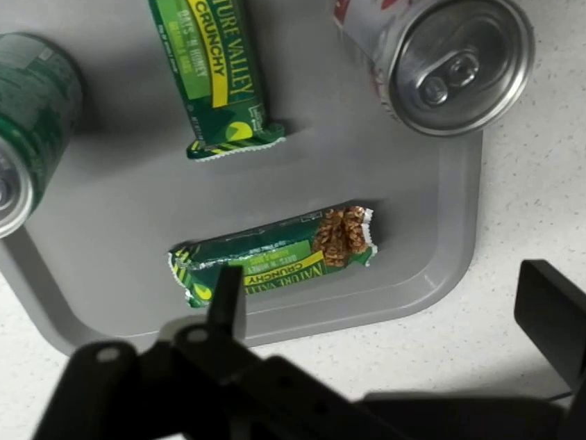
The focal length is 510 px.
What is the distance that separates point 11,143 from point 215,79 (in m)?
0.108

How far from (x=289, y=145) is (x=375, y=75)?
119mm

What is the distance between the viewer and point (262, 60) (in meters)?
0.277

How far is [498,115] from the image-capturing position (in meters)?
0.194

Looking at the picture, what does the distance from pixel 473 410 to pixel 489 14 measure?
138 millimetres

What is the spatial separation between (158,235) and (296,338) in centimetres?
14.4

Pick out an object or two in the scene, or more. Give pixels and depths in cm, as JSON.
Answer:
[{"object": "wrappers", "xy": [215, 58], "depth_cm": 25.2}]

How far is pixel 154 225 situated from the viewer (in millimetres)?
327

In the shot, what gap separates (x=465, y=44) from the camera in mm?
179

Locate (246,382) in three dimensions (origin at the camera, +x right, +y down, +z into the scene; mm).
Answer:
(-8, 29, 90)

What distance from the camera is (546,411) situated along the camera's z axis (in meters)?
0.090

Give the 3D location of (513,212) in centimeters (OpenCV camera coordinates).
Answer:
(15.6, -0.5, 36.1)

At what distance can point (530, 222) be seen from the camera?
1.209 ft

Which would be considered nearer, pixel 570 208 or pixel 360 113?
pixel 360 113

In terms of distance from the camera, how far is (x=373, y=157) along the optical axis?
31.9 centimetres

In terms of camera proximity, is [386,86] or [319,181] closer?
[386,86]

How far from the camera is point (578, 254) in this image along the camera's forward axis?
0.392 meters

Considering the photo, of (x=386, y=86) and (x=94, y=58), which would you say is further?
(x=94, y=58)
